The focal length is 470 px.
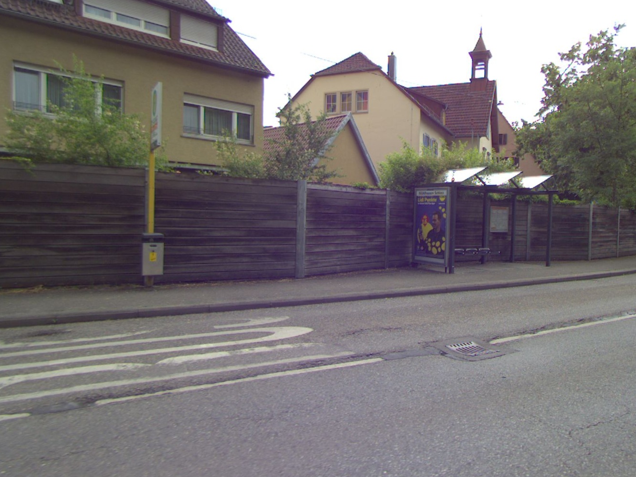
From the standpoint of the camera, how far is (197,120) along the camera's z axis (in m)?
17.8

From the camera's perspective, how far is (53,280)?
27.7 ft

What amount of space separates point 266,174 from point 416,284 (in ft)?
12.5

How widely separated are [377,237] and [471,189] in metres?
4.33

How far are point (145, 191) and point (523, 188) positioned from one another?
11855 millimetres

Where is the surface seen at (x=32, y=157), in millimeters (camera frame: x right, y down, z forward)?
(-4921, -1352, 8678)

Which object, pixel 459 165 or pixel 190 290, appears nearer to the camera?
pixel 190 290

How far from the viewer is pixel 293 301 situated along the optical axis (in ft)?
26.8

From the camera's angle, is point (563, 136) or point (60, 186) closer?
point (60, 186)

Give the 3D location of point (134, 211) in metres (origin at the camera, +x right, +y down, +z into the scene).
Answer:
(-3.30, -0.48, 8.94)

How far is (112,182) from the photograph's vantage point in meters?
8.72

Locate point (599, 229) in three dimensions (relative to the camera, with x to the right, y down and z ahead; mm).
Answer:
(11212, -322, 17800)

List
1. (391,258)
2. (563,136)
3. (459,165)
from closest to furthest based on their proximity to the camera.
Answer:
(391,258) < (459,165) < (563,136)

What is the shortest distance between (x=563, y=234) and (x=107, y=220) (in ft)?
49.0

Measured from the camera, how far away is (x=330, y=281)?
951cm

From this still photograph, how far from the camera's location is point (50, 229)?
8.38m

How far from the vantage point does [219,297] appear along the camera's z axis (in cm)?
776

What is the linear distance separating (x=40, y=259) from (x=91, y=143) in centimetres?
228

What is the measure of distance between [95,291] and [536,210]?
45.9ft

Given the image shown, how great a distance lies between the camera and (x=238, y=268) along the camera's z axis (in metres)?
9.87

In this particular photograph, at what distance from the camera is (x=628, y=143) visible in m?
18.0

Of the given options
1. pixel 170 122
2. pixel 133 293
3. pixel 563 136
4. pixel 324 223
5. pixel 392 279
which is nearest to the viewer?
pixel 133 293

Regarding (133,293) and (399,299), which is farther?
(399,299)
